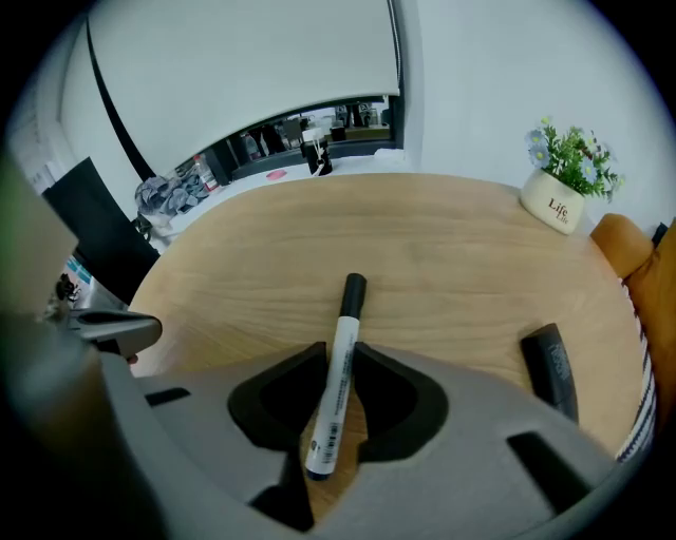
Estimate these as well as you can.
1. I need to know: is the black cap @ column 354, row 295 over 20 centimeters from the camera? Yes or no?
no
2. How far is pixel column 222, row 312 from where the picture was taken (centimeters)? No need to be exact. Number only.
14
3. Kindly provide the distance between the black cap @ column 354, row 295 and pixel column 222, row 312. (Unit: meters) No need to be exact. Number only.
0.14
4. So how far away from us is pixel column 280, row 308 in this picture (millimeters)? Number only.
139
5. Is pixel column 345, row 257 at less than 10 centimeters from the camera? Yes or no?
no
